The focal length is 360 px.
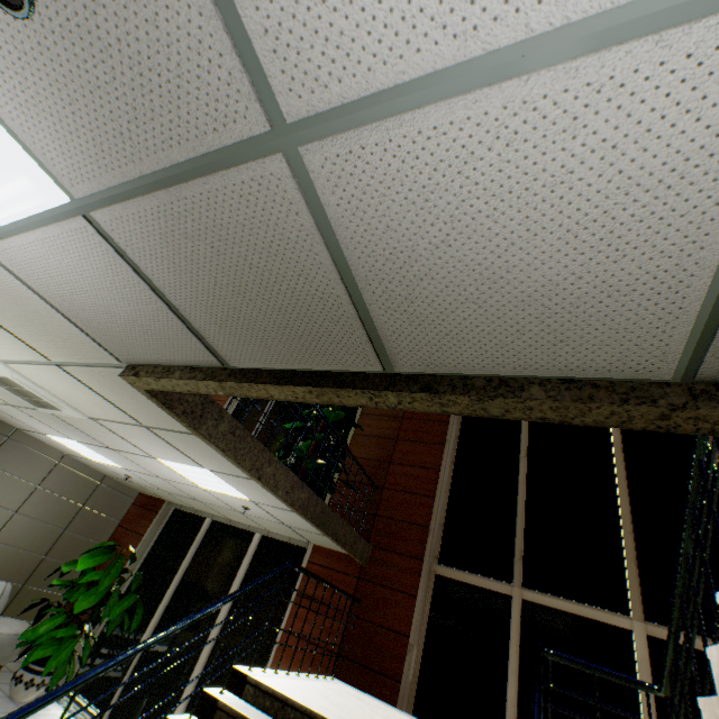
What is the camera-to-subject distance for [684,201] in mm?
775

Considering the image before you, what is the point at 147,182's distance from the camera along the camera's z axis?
1.21 metres

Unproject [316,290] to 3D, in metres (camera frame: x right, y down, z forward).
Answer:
(-0.16, -0.26, 1.34)

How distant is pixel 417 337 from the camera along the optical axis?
137 cm

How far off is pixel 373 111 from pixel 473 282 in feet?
1.75

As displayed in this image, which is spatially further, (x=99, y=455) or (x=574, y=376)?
(x=99, y=455)

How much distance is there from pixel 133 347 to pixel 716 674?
339 cm

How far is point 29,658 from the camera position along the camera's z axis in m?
5.29

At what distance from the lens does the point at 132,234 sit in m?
1.42

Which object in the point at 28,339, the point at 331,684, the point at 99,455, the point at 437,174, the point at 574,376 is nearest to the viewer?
the point at 437,174

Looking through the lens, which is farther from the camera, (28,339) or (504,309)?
(28,339)

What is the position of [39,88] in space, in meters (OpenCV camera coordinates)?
(-0.93, -0.79, 1.04)

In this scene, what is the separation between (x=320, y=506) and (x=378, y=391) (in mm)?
3507

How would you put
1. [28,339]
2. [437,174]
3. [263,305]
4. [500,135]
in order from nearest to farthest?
1. [500,135]
2. [437,174]
3. [263,305]
4. [28,339]

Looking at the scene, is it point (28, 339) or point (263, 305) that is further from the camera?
point (28, 339)

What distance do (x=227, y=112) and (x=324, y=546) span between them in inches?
260

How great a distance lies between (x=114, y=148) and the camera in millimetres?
1129

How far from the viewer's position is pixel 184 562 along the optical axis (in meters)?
7.16

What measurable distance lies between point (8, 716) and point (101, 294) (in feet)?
7.44

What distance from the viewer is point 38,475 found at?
692cm

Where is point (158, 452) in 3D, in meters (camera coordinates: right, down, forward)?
(-2.47, 1.14, 4.43)

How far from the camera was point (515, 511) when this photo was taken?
5781 mm

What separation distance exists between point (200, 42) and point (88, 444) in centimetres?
647
